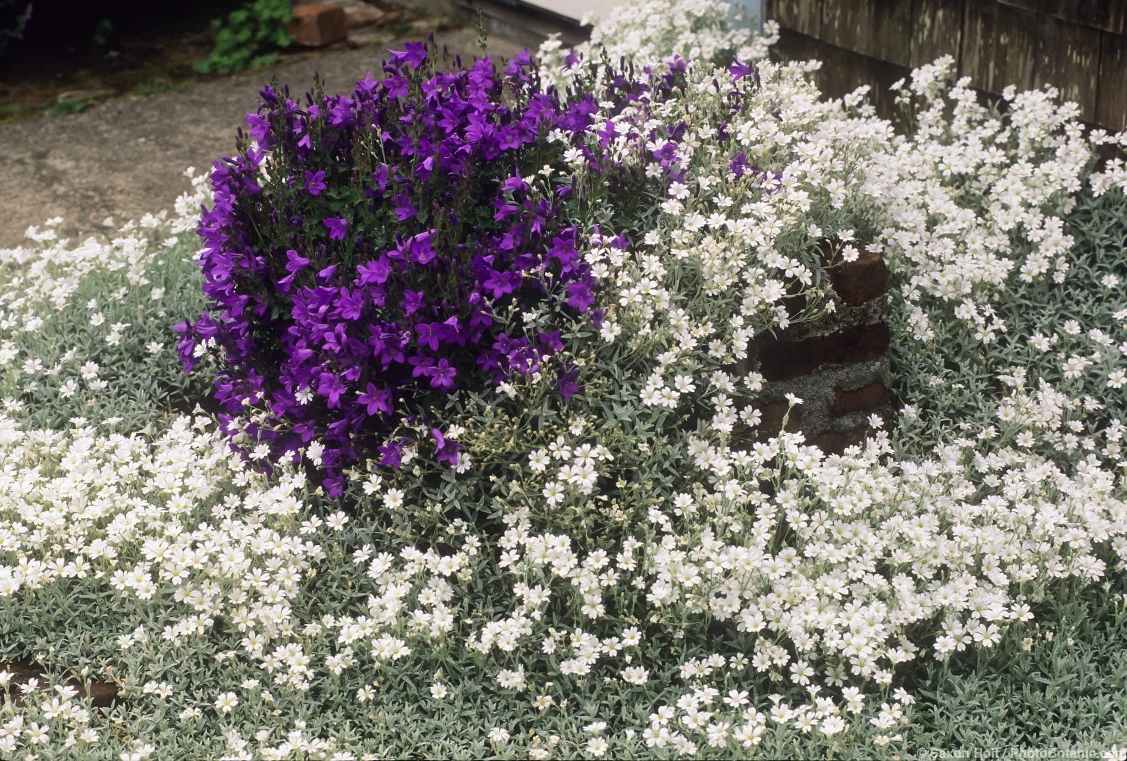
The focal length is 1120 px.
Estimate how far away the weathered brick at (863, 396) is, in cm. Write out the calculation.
Edges: (834, 403), (887, 394)
Actual size ≈ 18.7 cm
Size in pixels = √((887 − 834)² + (403 − 394)²) = 54 px
Distance = focal length × actual size / size in pixels = 1120 × 18.7 / 54 = 387.9 cm
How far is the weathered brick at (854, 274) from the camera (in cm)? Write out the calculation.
Edges: (833, 290), (885, 264)
Actual size ≈ 19.7 cm
Size in pixels = √((885 − 833)² + (290 − 264)²) = 58 px
Distance = focal length × actual size / size in pixels = 1120 × 19.7 / 58 = 380.4 cm
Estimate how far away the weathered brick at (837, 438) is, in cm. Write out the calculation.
Edges: (807, 442), (867, 435)
Actual size ≈ 21.0 cm
Size in pixels = √((867 − 807)² + (442 − 435)²) = 60 px
Distance = focal length × actual size / size in pixels = 1120 × 21.0 / 60 = 392.0 cm
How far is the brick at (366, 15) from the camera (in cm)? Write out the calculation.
Edges: (346, 23), (384, 13)
Actual size ≈ 32.1 cm
Size in pixels = √((384 − 346)² + (23 − 13)²) = 39 px
Distance = focal length × actual size / size in pixels = 1120 × 32.1 / 39 = 921.8 cm
